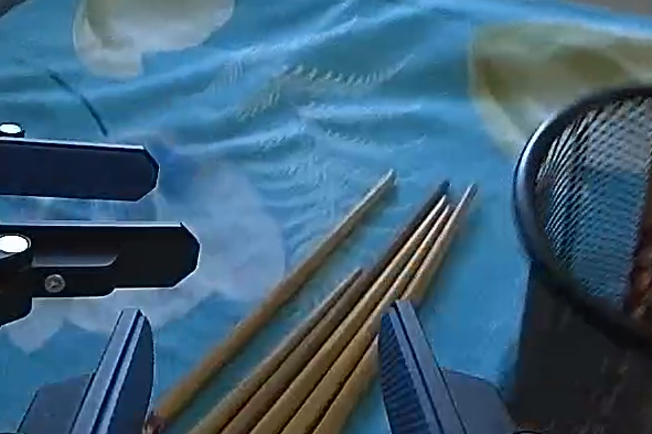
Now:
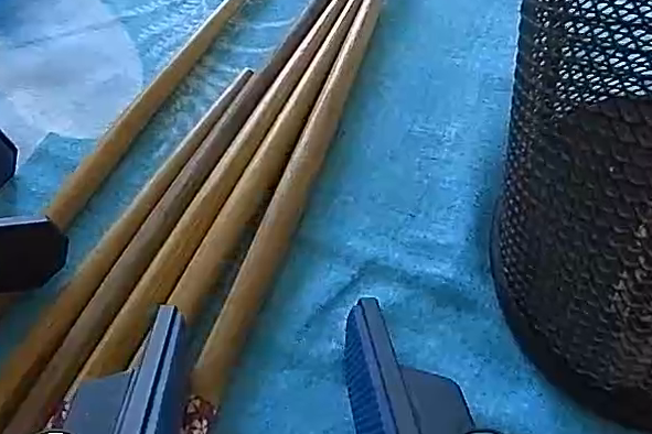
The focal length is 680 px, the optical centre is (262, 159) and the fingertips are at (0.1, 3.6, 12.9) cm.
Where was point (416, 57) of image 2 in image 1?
[477, 269]
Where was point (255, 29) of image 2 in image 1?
[370, 233]
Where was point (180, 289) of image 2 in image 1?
[290, 428]
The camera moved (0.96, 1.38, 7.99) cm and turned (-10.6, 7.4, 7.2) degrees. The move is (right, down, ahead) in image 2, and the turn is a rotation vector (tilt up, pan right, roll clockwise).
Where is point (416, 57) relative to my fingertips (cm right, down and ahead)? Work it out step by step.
Same point in image 1: (477, 269)
Lens distortion: too large to triangulate
Depth by eye ≈ 17.3 cm
Right of the camera = (x − centre x) × depth / focal length = (416 − 262) × 17.3 / 680 = 3.9 cm
Down from the camera = (y − centre y) × depth / focal length = (57 − 159) × 17.3 / 680 = -2.6 cm
From the fingertips = (right, down, depth) − fingertips = (3.9, -2.6, 17.3) − (0.1, 3.6, 12.9) = (3.8, -6.2, 4.4) cm
Between the fingers? no
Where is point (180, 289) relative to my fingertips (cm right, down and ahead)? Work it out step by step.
Same point in image 1: (290, 428)
Lens distortion: too large to triangulate
Depth by eye ≈ 13.8 cm
Right of the camera = (x − centre x) × depth / focal length = (180 − 262) × 13.8 / 680 = -1.7 cm
Down from the camera = (y − centre y) × depth / focal length = (289 − 159) × 13.8 / 680 = 2.6 cm
From the fingertips = (right, down, depth) − fingertips = (-1.7, 2.6, 13.8) − (0.1, 3.6, 12.9) = (-1.8, -1.0, 0.9) cm
Between the fingers? maybe
